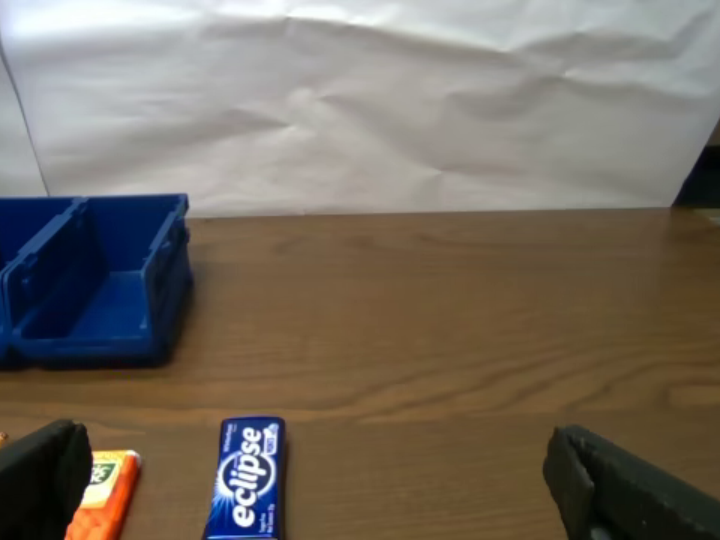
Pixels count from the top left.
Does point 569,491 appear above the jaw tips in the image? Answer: No.
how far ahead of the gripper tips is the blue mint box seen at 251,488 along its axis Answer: Something like 98 millimeters.
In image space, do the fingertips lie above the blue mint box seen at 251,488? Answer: Yes.
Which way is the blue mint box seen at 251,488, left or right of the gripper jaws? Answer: Going by the photo, left.
